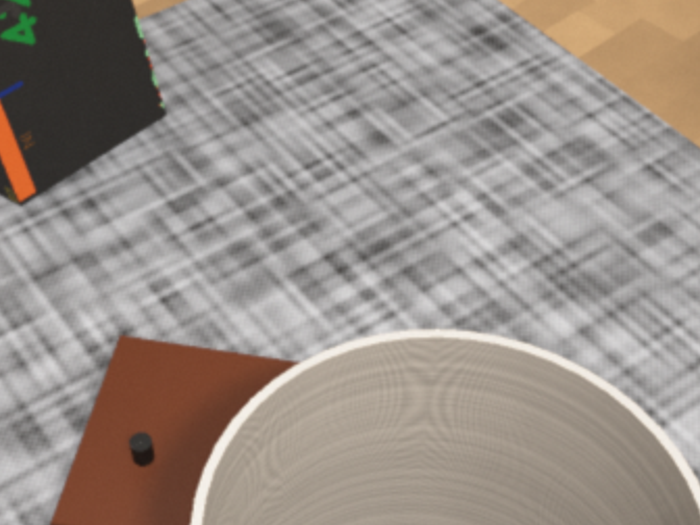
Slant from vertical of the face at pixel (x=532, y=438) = 0°
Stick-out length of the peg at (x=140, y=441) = 0.7 centimetres
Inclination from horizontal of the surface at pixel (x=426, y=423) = 90°
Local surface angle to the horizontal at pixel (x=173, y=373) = 0°
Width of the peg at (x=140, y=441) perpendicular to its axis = 0.6 centimetres
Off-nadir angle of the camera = 43°
